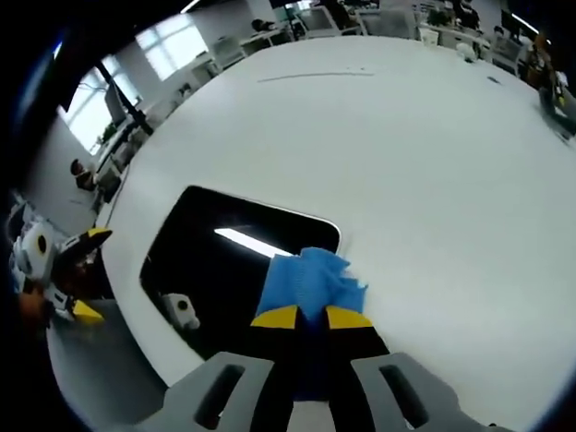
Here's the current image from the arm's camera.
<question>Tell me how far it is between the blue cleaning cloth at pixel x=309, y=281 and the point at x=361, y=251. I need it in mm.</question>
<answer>59 mm.</answer>
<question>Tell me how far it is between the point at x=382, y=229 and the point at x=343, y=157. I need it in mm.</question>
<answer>92 mm.</answer>
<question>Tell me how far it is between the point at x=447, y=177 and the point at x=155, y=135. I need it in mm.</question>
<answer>812 mm.</answer>
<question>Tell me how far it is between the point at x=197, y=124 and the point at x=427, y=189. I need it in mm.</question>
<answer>484 mm.</answer>
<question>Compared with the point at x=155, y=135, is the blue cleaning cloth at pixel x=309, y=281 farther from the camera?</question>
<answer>Nope.</answer>
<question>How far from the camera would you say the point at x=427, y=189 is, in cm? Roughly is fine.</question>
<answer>15 cm.</answer>
